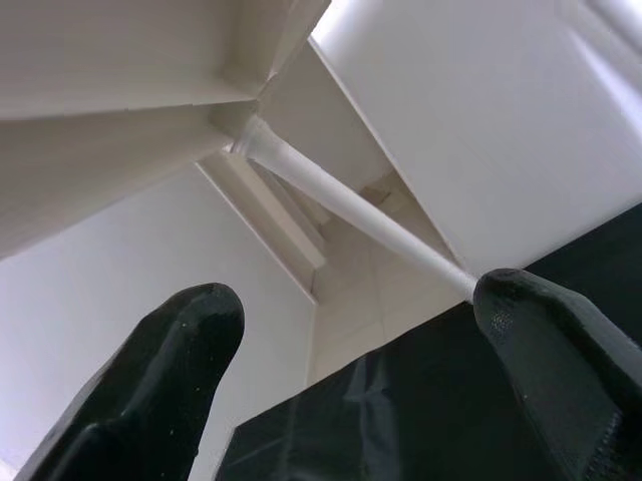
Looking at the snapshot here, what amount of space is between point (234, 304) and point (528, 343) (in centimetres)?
6.5

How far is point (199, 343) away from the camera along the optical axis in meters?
0.079

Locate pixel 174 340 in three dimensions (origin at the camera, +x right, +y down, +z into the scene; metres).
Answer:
(-0.026, 0.018, 0.072)

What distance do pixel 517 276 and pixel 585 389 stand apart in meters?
0.029

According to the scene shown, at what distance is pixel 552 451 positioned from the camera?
0.073m

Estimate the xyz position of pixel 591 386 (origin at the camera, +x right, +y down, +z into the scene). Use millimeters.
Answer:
(42, 23, 64)

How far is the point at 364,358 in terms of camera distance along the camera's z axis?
2.076 ft

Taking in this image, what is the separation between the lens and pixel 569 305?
73mm

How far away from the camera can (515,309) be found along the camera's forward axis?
8.6cm

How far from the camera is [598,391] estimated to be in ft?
0.204

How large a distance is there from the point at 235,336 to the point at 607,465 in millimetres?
73

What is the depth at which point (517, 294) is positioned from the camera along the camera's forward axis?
0.085 meters

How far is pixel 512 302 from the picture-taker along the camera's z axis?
0.087m

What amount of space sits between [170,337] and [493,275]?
0.071m

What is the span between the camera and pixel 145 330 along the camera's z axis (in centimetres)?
7.4

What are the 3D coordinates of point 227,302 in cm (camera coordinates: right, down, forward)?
(-2.2, 1.4, 9.4)
